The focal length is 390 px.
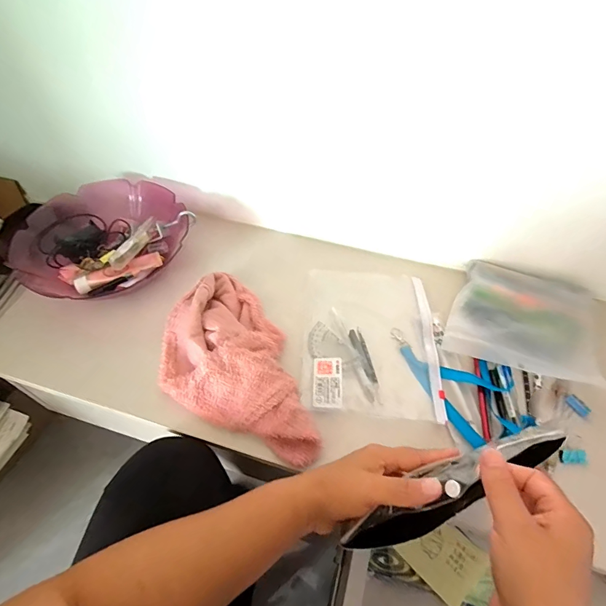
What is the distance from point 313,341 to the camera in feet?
1.752

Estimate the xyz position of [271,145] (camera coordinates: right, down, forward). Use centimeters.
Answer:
(-12.4, -62.9, 154.5)

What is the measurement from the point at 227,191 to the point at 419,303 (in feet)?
4.210

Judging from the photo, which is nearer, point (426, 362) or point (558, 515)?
point (558, 515)

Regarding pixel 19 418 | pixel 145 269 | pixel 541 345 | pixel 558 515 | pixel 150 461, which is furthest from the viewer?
pixel 19 418

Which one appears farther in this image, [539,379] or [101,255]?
[101,255]

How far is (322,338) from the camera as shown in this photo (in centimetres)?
53.2

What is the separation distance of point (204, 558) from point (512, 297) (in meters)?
0.478

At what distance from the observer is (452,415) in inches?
18.33

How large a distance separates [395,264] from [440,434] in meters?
0.277

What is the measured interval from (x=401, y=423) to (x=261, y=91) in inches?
50.95

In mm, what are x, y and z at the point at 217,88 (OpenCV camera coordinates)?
(-296, -745, 1347)

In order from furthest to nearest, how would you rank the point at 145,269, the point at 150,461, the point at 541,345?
the point at 145,269
the point at 541,345
the point at 150,461

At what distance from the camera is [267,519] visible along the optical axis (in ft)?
1.067

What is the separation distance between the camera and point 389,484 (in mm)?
320

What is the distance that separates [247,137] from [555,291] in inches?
53.12

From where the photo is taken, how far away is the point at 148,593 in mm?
297

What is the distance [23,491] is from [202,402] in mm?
759

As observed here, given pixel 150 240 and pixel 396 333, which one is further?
pixel 150 240

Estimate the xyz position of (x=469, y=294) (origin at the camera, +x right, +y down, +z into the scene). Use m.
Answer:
(0.236, -0.013, 0.549)

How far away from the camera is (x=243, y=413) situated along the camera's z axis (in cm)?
44.7

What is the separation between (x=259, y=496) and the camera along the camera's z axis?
0.339 meters

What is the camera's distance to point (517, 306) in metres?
0.523
